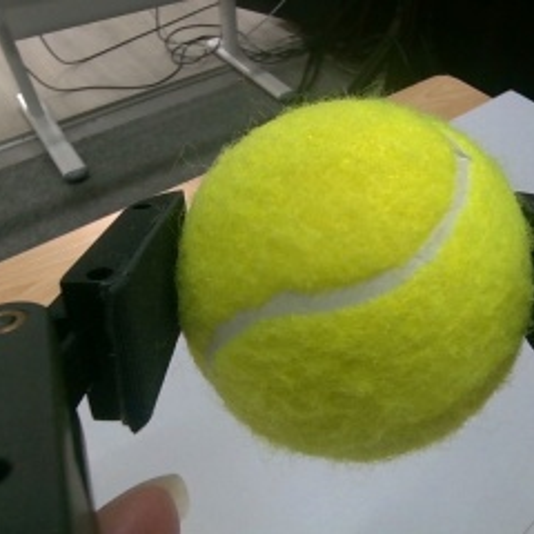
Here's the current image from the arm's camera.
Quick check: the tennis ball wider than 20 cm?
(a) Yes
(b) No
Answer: b
